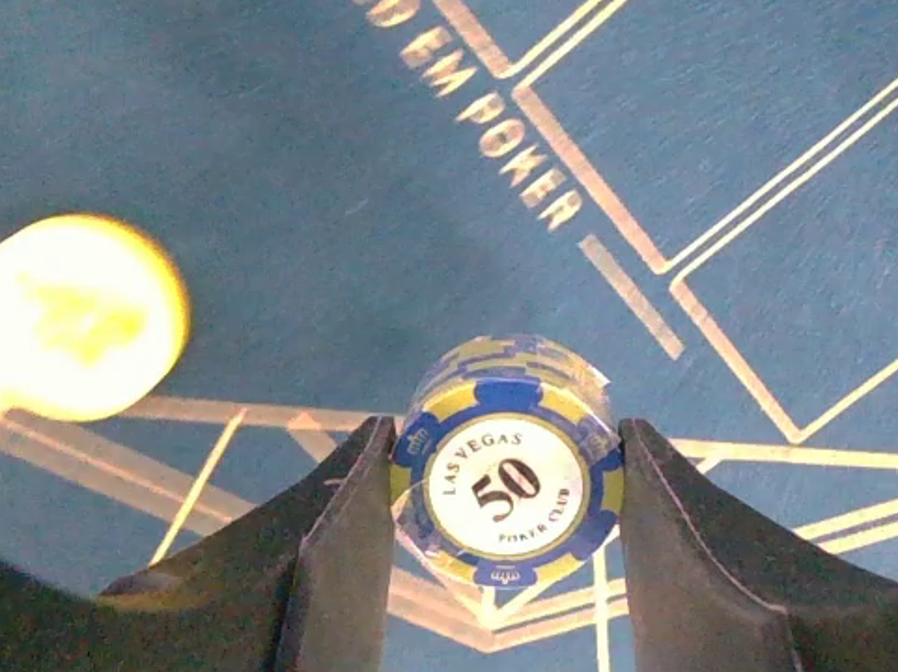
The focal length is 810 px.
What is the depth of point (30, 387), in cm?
20.9
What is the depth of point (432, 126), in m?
0.20
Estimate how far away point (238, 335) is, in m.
0.21
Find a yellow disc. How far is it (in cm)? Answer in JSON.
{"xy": [75, 295], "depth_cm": 20.2}
